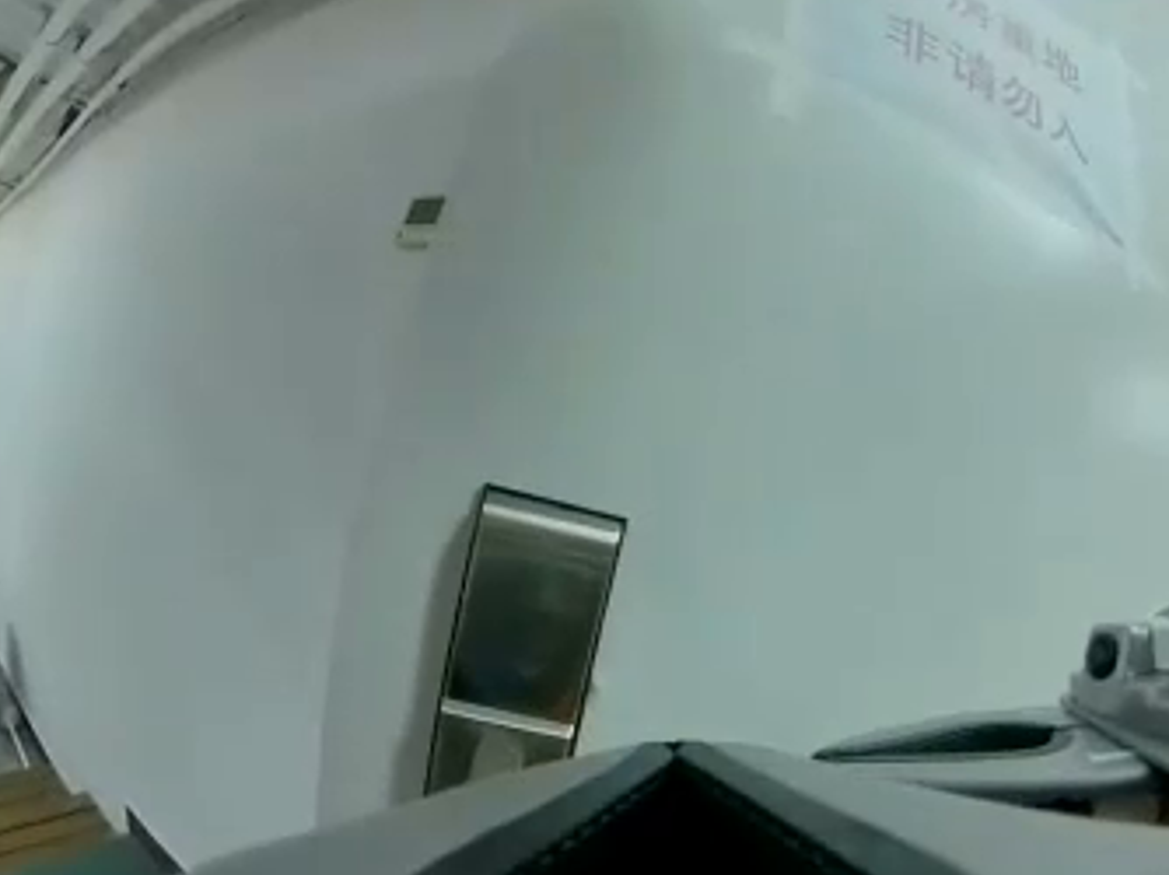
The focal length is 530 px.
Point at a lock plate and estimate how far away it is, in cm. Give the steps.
Position in the image: (519, 642)
Endpoints: (451, 636), (594, 668)
Span in pixels = √((594 − 451)² + (668 − 636)²) = 147 px
Real span ≈ 6.0 cm
Depth = focal length × real span / span in pixels = 530 × 6.0 / 147 = 21.6 cm
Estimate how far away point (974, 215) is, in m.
0.243
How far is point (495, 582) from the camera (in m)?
0.204
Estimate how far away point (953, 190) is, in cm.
24.0
